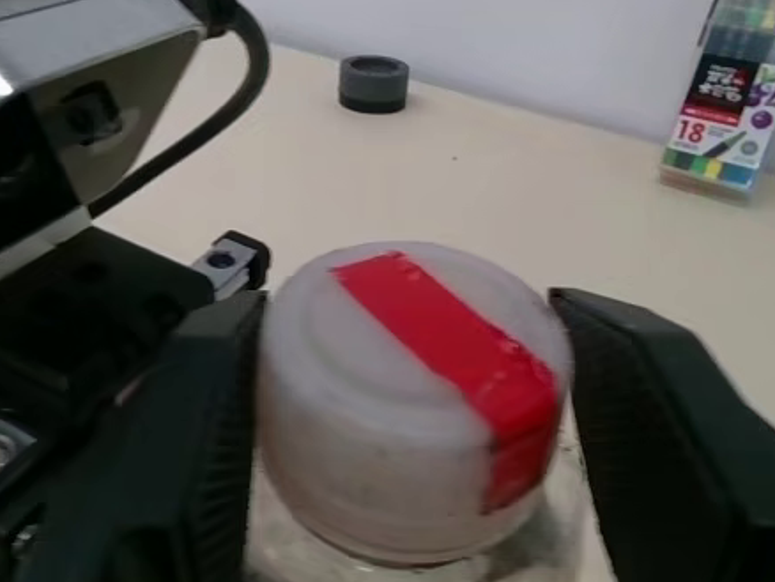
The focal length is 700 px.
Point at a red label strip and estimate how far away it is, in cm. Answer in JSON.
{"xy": [503, 381], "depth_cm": 8.0}
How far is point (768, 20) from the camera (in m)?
0.522
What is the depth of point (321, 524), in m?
0.089
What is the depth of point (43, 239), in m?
0.139
